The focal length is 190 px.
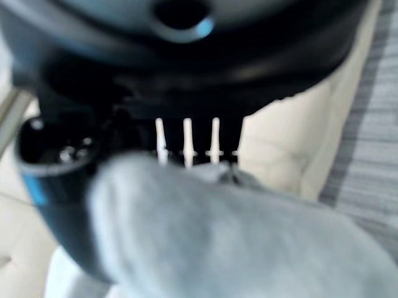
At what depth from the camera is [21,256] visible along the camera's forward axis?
65.7 cm

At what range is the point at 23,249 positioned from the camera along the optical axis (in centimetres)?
66.1

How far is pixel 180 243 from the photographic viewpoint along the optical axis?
65 mm

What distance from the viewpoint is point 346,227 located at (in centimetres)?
7.8

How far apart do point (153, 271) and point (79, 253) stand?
0.032 meters

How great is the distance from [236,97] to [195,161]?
57 millimetres

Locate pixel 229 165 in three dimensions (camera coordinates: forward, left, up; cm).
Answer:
(9.8, -1.6, -0.5)

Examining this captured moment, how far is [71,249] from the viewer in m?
0.071

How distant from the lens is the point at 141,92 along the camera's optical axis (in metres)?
0.061

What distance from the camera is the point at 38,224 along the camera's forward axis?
26.79 inches

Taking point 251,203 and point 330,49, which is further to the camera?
point 251,203

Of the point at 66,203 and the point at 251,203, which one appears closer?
the point at 66,203

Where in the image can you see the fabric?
[204,236]

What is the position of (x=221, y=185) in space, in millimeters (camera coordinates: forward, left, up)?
(85, -10, -14)

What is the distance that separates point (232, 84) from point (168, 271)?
64 mm

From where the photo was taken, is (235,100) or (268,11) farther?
(235,100)

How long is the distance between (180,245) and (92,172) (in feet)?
0.126

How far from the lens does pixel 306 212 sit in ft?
0.270
